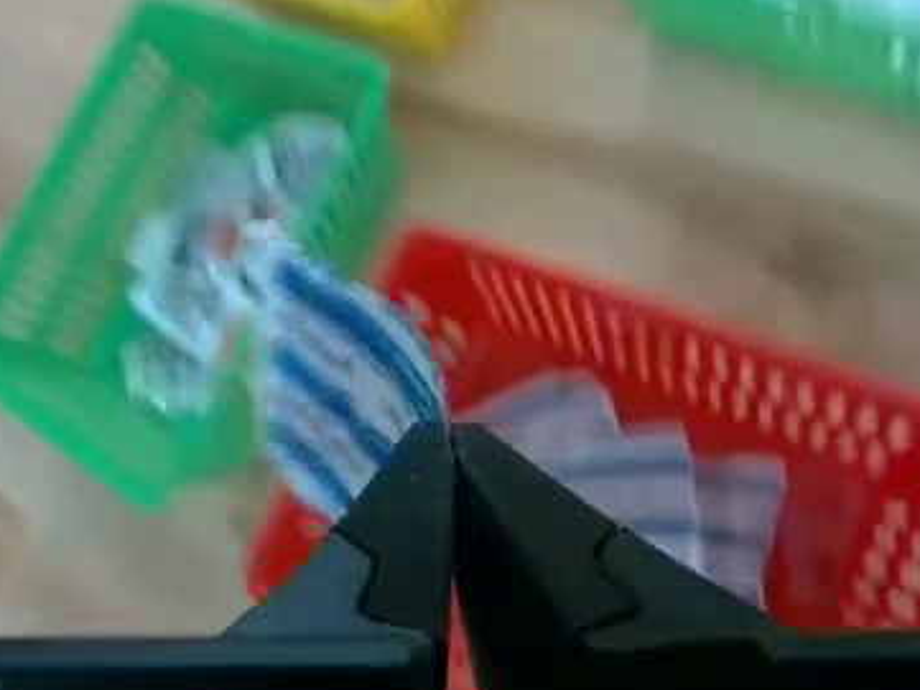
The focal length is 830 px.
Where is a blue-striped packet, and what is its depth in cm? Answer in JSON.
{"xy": [737, 482], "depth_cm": 23.2}
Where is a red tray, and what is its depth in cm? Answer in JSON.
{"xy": [903, 469], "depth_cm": 20.1}
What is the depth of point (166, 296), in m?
0.312
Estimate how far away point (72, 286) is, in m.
0.318
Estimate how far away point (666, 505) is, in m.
0.234
